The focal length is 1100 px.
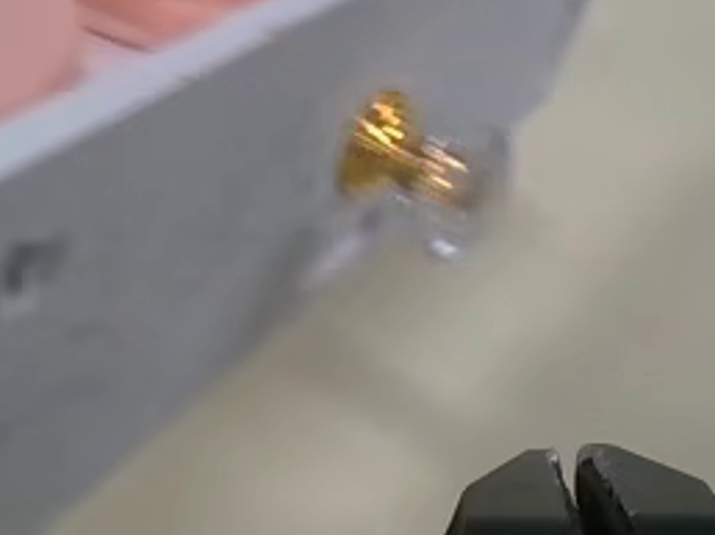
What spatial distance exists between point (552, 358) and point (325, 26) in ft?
0.437

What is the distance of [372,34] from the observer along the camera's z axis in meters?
0.129

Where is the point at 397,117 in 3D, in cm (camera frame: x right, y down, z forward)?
(0.5, -2.0, 14.8)

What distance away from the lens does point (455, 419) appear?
0.212 metres

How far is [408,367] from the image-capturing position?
22.1 cm

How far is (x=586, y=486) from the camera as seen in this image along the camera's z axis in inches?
3.27

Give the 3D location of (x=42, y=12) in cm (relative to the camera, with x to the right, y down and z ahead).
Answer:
(-3.5, -2.8, 13.0)

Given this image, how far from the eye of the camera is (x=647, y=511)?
7.3cm

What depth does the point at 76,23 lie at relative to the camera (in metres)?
0.131

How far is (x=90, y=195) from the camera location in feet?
0.314

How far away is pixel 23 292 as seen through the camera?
0.096 m

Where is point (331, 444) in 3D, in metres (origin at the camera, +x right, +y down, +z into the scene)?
(-0.005, 0.032, 0.199)

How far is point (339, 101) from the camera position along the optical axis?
13.4 cm
